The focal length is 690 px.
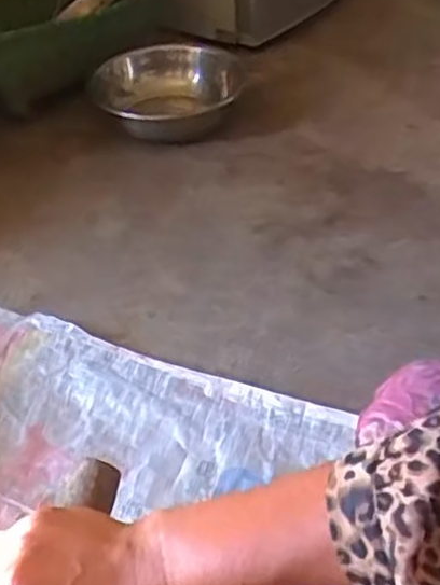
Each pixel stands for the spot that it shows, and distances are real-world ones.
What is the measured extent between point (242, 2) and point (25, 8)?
33.83 inches

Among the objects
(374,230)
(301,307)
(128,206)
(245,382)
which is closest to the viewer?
(245,382)

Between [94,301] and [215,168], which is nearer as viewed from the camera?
[94,301]

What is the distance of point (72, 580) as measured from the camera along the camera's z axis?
0.363m

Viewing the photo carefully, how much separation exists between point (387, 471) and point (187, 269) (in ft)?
2.758

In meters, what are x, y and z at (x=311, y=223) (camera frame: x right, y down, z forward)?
(0.164, -0.125, 1.260)

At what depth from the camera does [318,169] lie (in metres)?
1.369

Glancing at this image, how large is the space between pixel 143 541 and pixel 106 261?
2.688ft

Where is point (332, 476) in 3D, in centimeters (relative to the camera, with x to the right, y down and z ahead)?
(5.9, 9.6, 37.4)

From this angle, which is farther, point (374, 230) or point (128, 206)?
point (128, 206)

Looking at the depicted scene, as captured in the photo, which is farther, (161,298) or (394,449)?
(161,298)

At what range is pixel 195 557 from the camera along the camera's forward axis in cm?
37.3

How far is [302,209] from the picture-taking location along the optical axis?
128.7 cm

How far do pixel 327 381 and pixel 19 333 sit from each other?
447mm

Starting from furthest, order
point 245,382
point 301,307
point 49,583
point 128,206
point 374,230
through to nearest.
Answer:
point 128,206 > point 374,230 > point 301,307 > point 245,382 > point 49,583

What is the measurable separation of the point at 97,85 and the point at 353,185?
0.586 metres

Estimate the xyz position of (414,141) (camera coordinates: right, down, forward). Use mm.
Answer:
(402, -313, 1449)

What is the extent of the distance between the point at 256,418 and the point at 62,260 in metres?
0.471

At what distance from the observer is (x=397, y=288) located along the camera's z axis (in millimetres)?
1128

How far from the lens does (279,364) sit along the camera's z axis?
1.000 metres

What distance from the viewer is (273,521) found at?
1.234 feet

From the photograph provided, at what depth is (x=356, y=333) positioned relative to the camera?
1.054 metres

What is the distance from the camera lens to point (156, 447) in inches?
35.21
